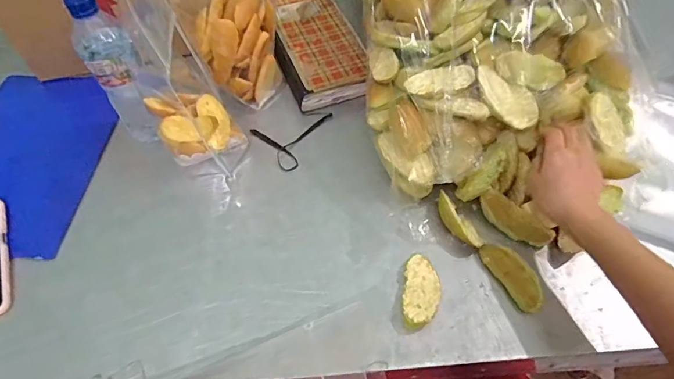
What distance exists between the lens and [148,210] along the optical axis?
590mm

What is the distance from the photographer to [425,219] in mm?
564

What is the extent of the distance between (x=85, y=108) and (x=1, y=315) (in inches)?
13.73

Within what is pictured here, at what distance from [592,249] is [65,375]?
0.58m

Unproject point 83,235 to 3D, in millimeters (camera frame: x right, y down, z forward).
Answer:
(-332, 60, 574)

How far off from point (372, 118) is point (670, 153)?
0.39m

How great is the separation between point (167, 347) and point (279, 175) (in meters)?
0.26

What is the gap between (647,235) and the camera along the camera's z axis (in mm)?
538

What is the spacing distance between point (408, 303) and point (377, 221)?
115 mm

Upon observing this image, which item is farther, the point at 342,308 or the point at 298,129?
the point at 298,129

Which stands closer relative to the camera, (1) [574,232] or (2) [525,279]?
(1) [574,232]

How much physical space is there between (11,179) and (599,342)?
775 millimetres

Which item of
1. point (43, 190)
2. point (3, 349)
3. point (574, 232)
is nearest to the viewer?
point (574, 232)

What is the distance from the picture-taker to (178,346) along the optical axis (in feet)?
1.61

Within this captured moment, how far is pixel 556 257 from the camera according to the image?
52.1 centimetres

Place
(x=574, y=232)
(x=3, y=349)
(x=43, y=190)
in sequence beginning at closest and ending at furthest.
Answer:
1. (x=574, y=232)
2. (x=3, y=349)
3. (x=43, y=190)

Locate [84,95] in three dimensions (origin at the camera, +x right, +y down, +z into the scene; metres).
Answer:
(-0.428, -0.159, 0.740)

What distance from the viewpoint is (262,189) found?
61.1cm

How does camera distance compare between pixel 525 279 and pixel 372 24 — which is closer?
pixel 525 279

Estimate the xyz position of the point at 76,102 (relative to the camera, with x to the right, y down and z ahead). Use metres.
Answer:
(-0.432, -0.144, 0.726)

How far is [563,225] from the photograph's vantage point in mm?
462

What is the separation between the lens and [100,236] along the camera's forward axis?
0.57 m

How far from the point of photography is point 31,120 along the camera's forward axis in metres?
0.68
